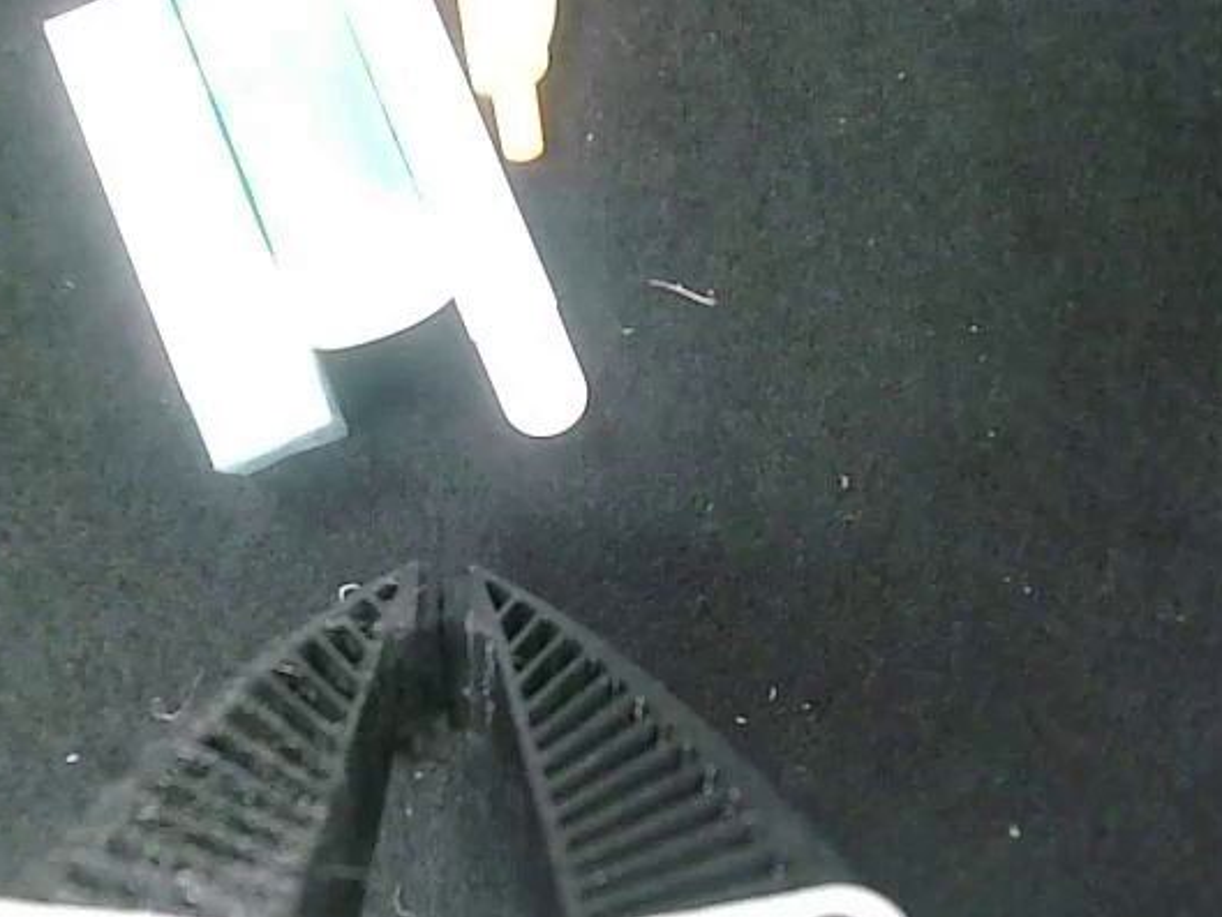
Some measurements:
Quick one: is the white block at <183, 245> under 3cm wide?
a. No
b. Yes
b

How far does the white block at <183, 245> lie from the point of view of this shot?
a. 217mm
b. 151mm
b

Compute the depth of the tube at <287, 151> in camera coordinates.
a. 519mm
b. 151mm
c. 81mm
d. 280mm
b

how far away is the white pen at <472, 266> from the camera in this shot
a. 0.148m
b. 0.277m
a

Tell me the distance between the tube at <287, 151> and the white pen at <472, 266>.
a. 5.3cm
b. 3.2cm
b

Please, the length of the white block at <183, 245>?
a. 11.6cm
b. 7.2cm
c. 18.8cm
b

